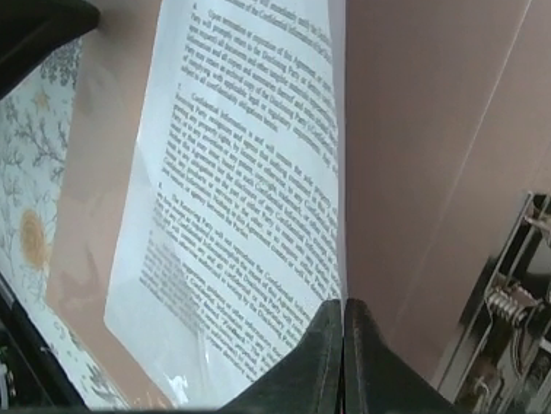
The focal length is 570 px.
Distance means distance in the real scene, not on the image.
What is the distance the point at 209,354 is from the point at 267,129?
107 mm

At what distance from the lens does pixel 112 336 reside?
12.83 inches

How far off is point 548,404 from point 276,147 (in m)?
0.13

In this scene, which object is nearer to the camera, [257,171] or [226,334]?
[257,171]

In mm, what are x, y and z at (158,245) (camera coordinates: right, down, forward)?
(-56, 19, 286)

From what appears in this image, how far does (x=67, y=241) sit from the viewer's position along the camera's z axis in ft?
1.17

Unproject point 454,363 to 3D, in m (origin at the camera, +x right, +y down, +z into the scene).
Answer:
(0.054, 0.047, 0.166)

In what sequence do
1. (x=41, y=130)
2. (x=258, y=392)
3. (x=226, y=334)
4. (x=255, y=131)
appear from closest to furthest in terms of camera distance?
(x=258, y=392) → (x=255, y=131) → (x=226, y=334) → (x=41, y=130)

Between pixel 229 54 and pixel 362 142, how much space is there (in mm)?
77

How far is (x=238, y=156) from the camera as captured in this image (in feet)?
0.78

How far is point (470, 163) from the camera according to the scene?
0.16 meters

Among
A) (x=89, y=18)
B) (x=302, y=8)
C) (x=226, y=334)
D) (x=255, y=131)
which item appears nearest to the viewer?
(x=302, y=8)

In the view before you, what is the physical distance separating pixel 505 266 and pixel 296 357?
7.8 cm

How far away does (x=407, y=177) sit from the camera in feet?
0.58

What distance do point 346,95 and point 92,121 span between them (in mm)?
178

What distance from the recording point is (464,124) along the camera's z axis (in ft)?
0.53

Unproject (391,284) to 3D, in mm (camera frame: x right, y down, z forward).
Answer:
(38, 25, 184)

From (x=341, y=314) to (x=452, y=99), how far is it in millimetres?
75

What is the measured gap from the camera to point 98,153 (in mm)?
322

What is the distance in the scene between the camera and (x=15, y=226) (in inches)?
16.36

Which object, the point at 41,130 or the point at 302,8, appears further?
the point at 41,130

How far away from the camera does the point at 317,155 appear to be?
0.670ft

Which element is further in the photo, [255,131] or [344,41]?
[255,131]
